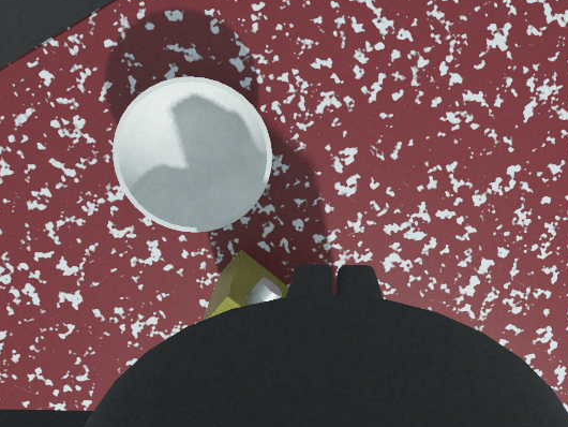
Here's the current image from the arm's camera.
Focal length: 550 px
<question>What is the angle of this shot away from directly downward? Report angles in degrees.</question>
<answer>13 deg</answer>
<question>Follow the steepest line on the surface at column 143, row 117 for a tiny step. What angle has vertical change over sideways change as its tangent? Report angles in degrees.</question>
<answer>55 deg</answer>
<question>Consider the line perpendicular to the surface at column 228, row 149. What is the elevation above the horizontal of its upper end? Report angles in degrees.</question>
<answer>90 deg</answer>
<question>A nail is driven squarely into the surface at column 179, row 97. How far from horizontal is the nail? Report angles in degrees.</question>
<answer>40 deg</answer>
